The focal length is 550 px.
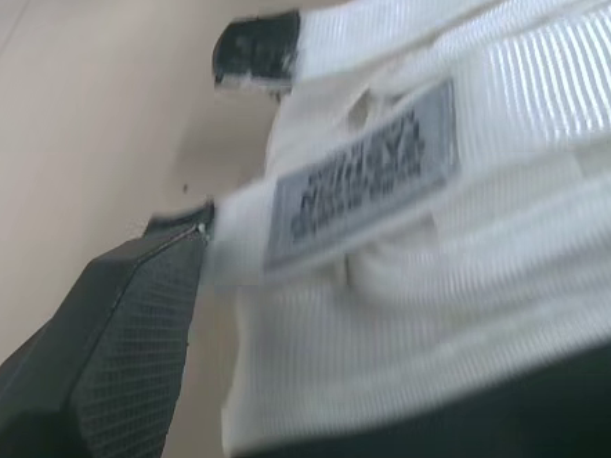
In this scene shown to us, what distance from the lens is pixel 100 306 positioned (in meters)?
0.067

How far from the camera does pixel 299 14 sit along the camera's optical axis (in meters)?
0.117

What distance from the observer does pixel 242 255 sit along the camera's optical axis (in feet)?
0.333

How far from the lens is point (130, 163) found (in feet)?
0.546

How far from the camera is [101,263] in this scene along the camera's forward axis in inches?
2.99

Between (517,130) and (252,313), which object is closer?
(517,130)

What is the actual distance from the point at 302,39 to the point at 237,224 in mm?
41

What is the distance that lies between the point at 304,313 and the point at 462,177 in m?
0.039

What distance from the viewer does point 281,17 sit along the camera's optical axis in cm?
11.8

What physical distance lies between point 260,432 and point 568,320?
2.15 inches

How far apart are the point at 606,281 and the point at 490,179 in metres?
0.022

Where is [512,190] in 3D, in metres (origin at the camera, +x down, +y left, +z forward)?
(-0.006, -0.030, 0.076)

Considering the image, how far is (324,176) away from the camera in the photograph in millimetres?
97

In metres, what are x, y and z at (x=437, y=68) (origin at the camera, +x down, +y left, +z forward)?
(-0.028, -0.023, 0.092)

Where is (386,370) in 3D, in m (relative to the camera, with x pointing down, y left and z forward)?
(0.023, -0.013, 0.090)

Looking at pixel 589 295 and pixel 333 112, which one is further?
pixel 333 112

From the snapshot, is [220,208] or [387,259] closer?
[387,259]

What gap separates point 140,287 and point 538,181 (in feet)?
0.183

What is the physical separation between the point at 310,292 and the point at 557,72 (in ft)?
0.178

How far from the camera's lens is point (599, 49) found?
78 mm

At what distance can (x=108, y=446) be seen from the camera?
0.065 m
